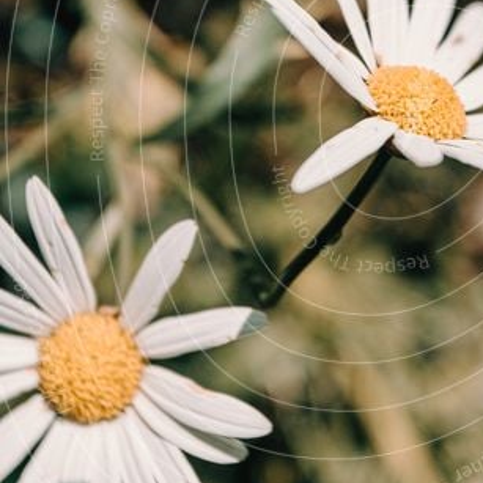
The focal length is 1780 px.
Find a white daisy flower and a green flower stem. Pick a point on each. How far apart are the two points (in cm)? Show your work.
White daisy flower: pixel (433, 74), depth ≈ 18.8 cm
Green flower stem: pixel (326, 232), depth ≈ 17.8 cm
Gap in the image plane ≈ 1.9 cm
Depth gap = 18.8 − 17.8 = 1.0 cm
Total distance = √(gap in the image plane² + depth gap²) = √(1.9² + 1.0²) = 2.1 cm
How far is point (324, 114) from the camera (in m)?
0.24
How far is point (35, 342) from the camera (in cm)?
18.5
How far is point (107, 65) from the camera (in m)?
0.22
